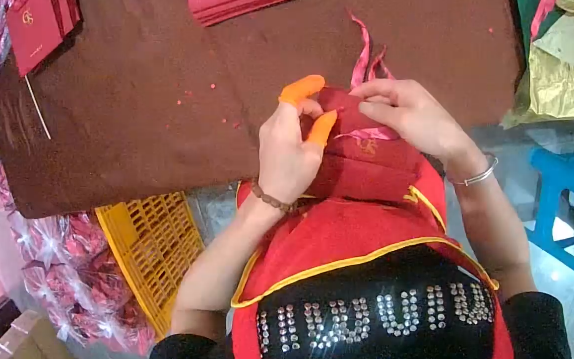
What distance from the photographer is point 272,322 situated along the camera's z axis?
7.52 inches

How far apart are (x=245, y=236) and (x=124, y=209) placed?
0.535 metres

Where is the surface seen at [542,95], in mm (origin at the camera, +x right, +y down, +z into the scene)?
(348, -114, 297)

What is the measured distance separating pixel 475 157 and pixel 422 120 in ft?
0.221

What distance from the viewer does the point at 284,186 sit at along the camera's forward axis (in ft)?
0.937

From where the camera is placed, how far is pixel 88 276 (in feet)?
1.847

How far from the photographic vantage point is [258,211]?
29.6 cm

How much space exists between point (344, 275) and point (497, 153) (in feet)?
2.905

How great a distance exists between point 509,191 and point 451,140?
85.2 cm

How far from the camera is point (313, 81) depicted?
0.913 feet

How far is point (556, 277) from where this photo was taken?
0.920 meters

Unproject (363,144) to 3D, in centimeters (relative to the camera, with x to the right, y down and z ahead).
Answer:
(8.7, -3.9, 33.7)

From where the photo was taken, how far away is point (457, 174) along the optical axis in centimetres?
27.1

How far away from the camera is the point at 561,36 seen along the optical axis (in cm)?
25.5

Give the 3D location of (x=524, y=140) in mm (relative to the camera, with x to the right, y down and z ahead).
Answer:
(795, -126, 793)

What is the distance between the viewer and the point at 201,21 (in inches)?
12.98
